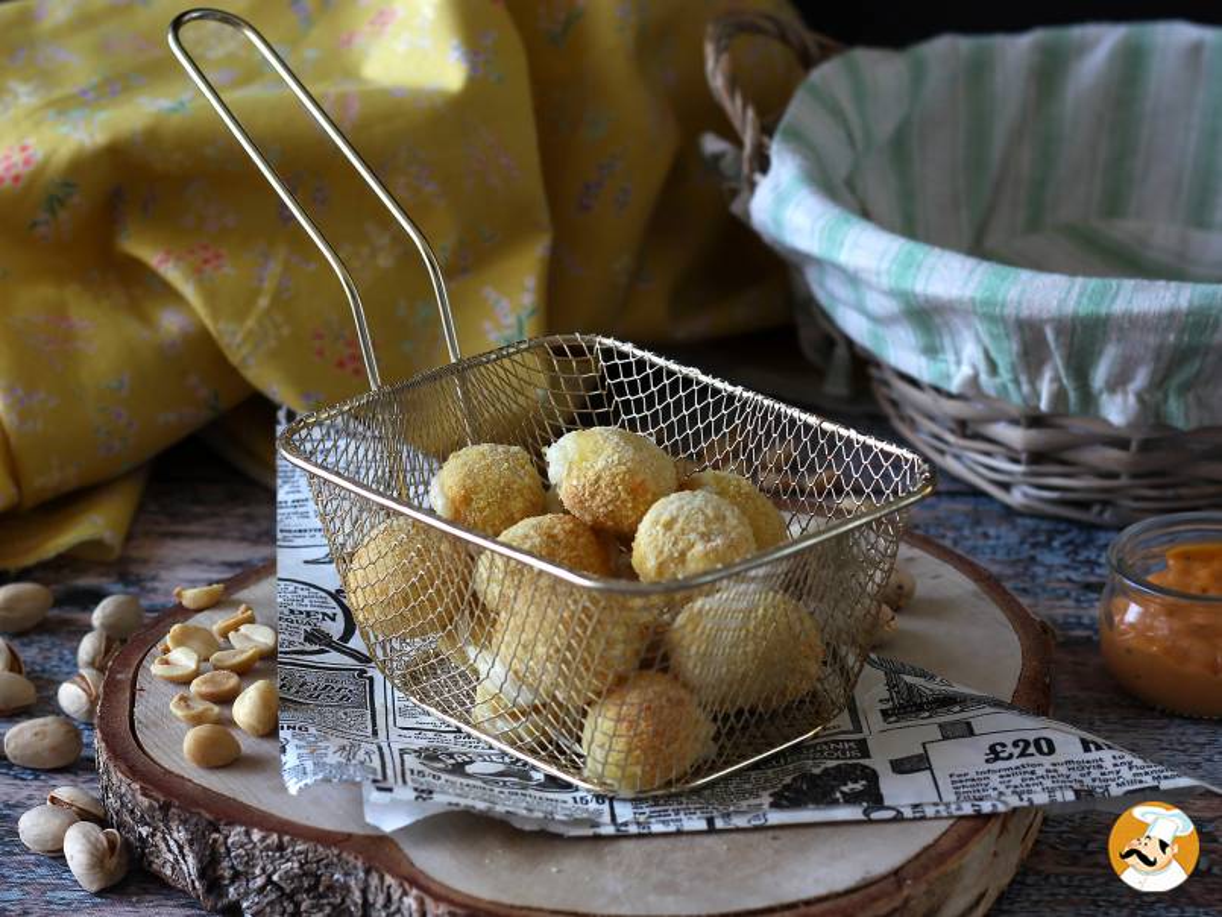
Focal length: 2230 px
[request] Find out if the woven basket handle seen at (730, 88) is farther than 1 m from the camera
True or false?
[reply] false
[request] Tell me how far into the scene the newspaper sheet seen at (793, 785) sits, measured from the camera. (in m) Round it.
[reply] 0.58 m
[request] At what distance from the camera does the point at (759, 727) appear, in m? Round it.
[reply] 0.60 m
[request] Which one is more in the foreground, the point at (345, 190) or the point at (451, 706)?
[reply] the point at (451, 706)
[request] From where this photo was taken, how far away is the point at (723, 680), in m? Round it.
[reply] 0.57 m
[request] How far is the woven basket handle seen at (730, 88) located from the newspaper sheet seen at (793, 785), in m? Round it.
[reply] 0.34 m
